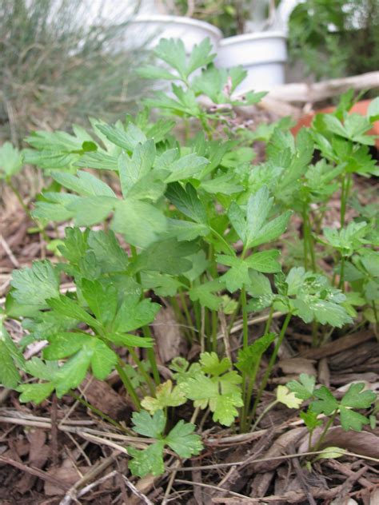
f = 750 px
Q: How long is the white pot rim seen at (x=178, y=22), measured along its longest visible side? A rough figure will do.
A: Roughly 22cm
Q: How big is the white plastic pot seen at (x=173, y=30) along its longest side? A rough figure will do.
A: Roughly 24cm
